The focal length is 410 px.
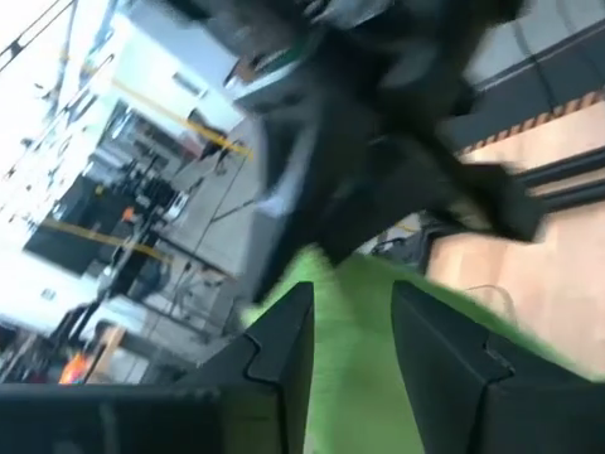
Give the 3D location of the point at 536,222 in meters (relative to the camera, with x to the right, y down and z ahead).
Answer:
(0.091, -0.002, 0.155)

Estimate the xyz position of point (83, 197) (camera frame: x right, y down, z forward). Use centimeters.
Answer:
(-126.7, -17.1, 240.3)

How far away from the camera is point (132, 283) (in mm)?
2419

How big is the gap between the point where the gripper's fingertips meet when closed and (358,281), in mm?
27

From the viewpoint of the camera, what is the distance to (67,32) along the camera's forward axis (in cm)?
386.4

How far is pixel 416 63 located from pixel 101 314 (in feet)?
9.355

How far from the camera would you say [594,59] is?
4.411 ft

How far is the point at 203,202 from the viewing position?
438.9 centimetres

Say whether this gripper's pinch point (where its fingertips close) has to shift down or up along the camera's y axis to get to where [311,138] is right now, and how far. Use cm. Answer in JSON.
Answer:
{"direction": "up", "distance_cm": 4.6}

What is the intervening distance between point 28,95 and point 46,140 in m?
0.421

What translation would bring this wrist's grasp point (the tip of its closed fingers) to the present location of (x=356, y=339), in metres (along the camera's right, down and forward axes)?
(0.003, 0.016, 0.019)

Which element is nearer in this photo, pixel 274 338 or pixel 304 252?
pixel 274 338

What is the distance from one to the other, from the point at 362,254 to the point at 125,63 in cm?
462.4

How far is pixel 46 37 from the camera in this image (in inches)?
149.19

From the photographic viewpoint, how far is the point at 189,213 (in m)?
4.270

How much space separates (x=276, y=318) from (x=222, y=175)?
4613mm

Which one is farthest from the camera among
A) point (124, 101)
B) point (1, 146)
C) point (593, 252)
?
point (124, 101)

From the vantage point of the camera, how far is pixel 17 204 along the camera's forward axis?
11.898ft

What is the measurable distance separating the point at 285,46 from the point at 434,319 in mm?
96

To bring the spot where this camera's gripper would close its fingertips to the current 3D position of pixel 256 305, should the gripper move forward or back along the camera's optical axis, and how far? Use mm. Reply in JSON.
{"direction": "forward", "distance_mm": 26}

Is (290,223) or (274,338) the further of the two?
(290,223)

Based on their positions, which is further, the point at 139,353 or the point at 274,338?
the point at 139,353

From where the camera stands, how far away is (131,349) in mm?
2302

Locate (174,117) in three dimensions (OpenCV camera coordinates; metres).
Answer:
(-1.346, -1.150, 4.355)

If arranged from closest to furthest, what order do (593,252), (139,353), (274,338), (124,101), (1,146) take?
1. (274,338)
2. (593,252)
3. (139,353)
4. (1,146)
5. (124,101)

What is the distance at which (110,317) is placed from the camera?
105.13 inches

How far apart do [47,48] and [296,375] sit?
4725 mm
